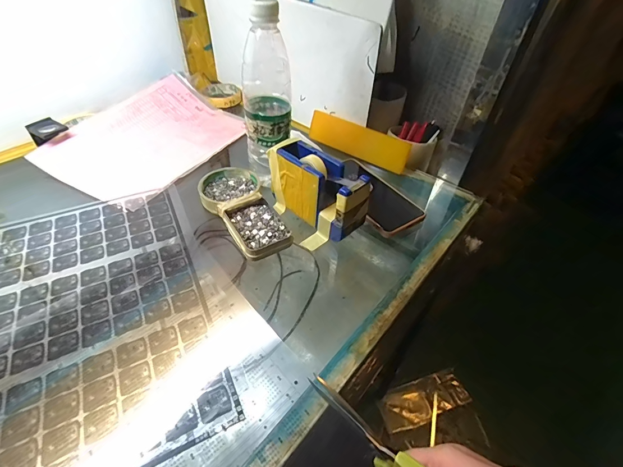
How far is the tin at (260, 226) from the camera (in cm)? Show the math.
Edges: (237, 199), (273, 254)
Real size ~ 8.2 cm
Size in pixels = sqrt((273 - 237)**2 + (254 - 199)**2) = 66 px
Focal length ~ 320 px
Depth = focal length * real size / size in pixels = 320 * 8.2 / 66 = 39.8 cm
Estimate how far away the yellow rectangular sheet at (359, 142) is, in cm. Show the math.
Edges: (310, 124), (407, 160)
Real size ~ 17.5 cm
Size in pixels = sqrt((407 - 310)**2 + (160 - 124)**2) = 103 px
Depth = focal length * real size / size in pixels = 320 * 17.5 / 103 = 54.4 cm
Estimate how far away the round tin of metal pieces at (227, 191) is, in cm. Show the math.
Edges: (201, 203), (252, 172)
Real size ~ 8.3 cm
Size in pixels = sqrt((252 - 201)**2 + (203 - 172)**2) = 60 px
Depth = focal length * real size / size in pixels = 320 * 8.3 / 60 = 44.3 cm
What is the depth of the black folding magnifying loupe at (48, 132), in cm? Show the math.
Edges: (36, 145), (67, 126)
Real size ~ 5.8 cm
Size in pixels = sqrt((67 - 36)**2 + (145 - 126)**2) = 36 px
Depth = focal length * real size / size in pixels = 320 * 5.8 / 36 = 51.6 cm
